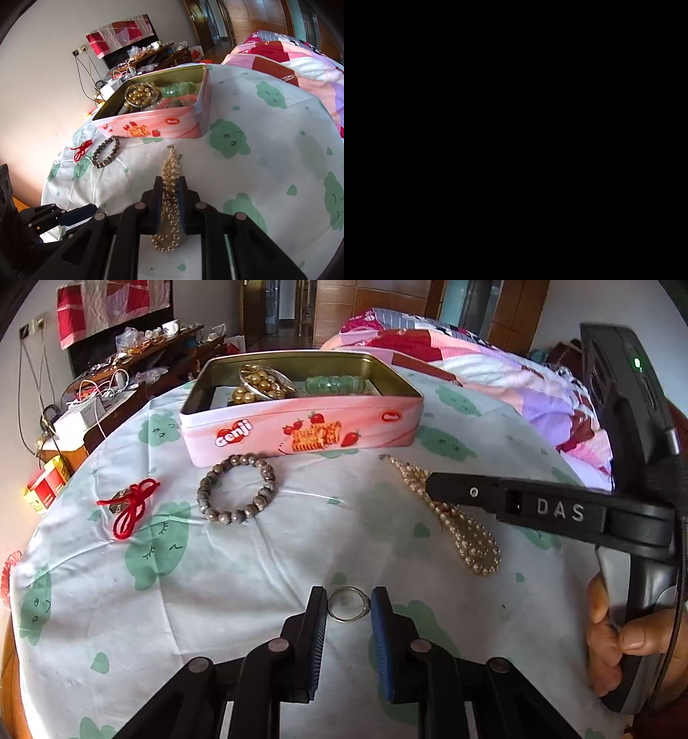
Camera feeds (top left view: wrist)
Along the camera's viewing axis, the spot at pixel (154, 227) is 0.062 m out.
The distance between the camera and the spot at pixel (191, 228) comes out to 0.063 m.
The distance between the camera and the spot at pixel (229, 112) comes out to 0.169 m.
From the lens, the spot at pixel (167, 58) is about 1.391 m away.
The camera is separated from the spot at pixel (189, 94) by 0.204 m.
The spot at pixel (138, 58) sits 1.122 m from the camera.
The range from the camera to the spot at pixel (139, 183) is 0.151 m.
